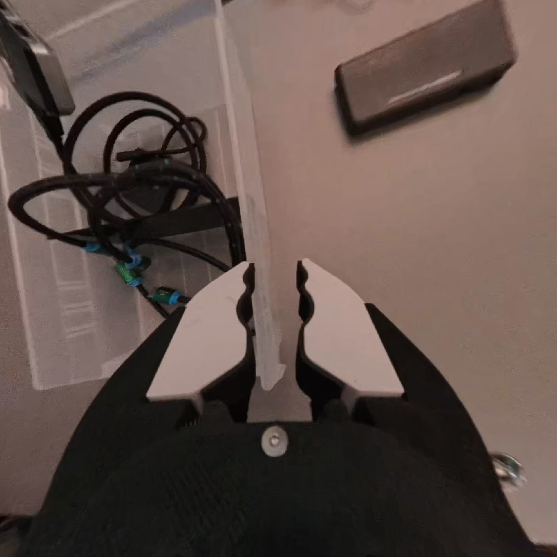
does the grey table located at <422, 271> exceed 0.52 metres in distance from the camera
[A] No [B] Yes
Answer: A
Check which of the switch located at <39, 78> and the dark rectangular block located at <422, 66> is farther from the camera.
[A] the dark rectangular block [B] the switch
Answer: A
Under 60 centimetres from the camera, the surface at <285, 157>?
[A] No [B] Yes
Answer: B
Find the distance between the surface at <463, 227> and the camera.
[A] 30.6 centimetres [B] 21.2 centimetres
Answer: B
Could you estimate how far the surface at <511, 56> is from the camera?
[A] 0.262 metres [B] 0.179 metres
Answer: B
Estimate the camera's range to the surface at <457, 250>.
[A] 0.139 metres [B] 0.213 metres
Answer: B
